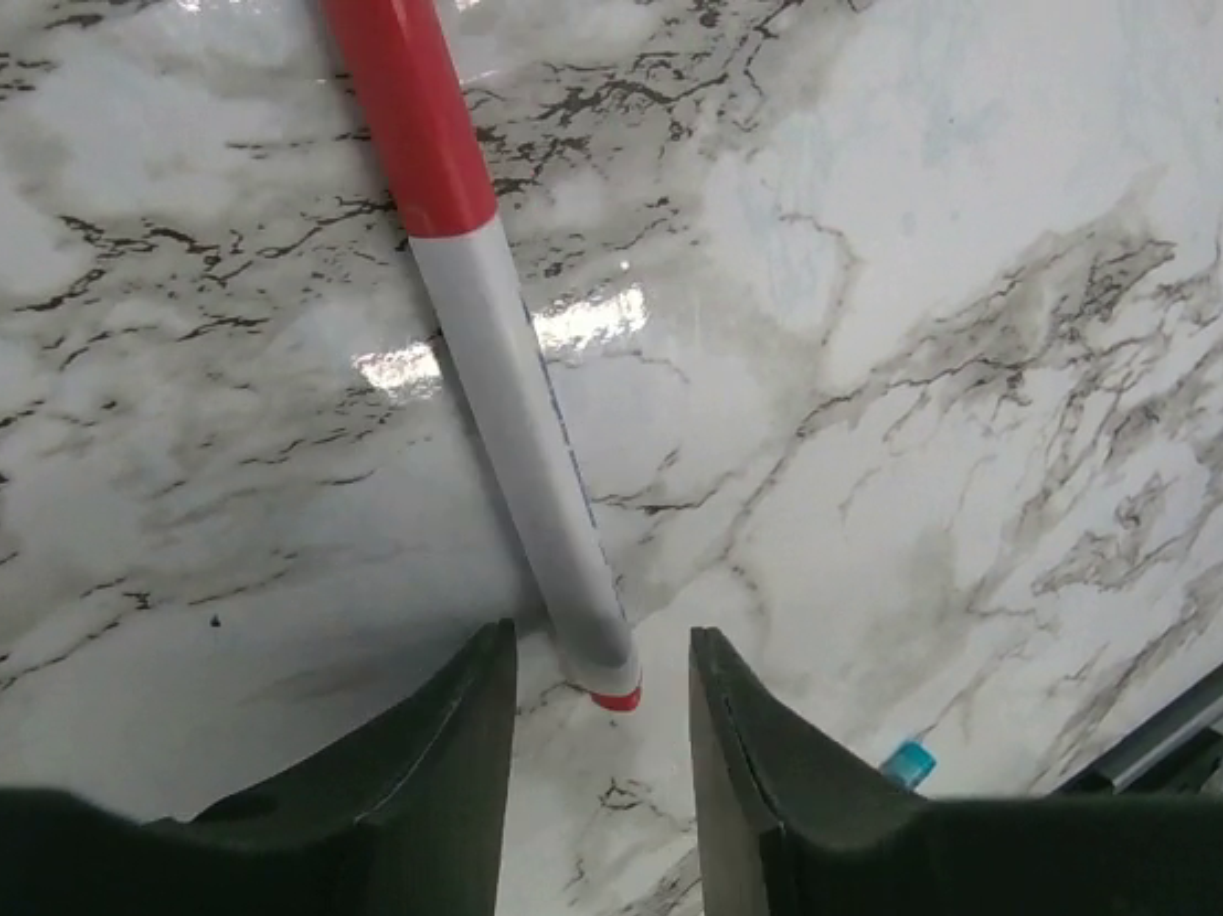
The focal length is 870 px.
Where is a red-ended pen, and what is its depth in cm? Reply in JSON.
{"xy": [394, 43], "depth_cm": 10.2}
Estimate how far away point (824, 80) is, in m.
0.147
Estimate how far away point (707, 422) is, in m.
0.162
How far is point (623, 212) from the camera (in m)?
0.135
